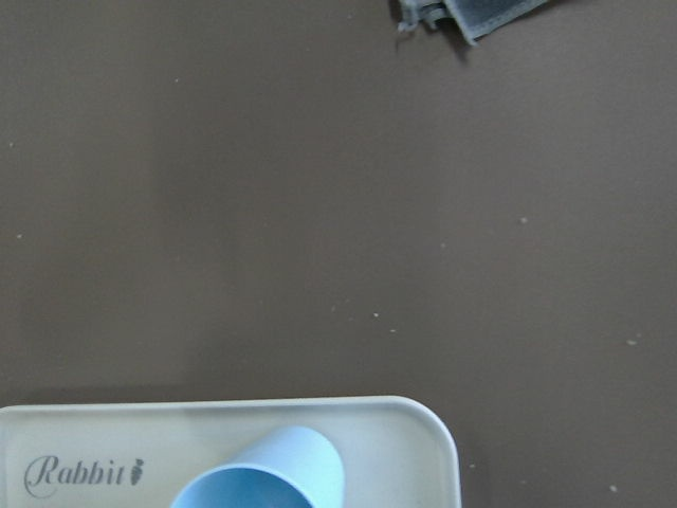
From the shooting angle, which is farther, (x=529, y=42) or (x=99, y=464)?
(x=99, y=464)

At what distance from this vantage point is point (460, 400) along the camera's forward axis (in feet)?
0.887

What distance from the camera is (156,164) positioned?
308 millimetres

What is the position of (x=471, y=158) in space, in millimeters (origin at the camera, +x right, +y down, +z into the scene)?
(73, -53, 273)

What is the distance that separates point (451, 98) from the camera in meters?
0.276

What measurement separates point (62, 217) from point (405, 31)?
245 mm

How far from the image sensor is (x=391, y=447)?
27.4 cm

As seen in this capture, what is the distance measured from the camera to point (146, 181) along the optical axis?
0.308 metres

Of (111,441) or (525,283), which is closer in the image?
(525,283)

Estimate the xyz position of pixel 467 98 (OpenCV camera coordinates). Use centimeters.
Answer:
(7.1, -8.6, 27.4)

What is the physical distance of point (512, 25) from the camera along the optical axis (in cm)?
27.1

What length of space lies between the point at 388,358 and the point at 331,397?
1.59 inches

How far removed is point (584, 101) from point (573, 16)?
4.7 centimetres

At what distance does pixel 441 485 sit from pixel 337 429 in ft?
0.210

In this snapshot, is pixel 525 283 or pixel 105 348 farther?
pixel 105 348

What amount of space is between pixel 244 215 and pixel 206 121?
0.209 ft

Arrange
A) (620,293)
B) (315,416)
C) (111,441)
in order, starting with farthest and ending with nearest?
1. (111,441)
2. (315,416)
3. (620,293)

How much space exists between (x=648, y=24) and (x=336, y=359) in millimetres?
248

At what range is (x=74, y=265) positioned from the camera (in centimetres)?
31.6

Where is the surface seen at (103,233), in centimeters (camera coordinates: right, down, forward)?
(-15.1, -1.2, 31.3)

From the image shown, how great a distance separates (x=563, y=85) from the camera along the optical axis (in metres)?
0.265

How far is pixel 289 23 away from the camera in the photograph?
294 mm

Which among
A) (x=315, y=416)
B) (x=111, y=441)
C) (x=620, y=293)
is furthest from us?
(x=111, y=441)
